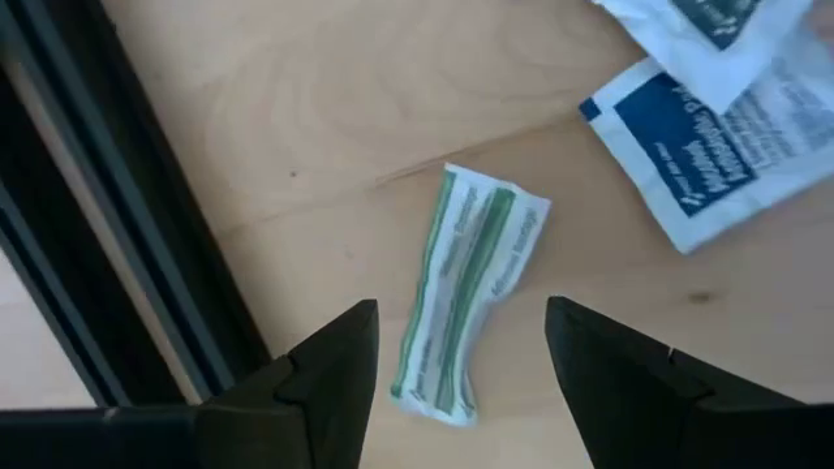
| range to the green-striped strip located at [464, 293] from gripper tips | 25 mm |
